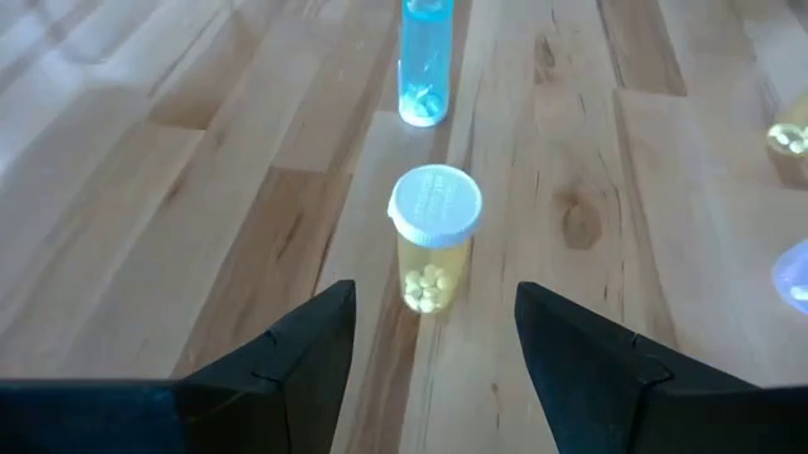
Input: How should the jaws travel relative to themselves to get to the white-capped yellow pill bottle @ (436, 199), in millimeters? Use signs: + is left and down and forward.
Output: 2, -23, 18
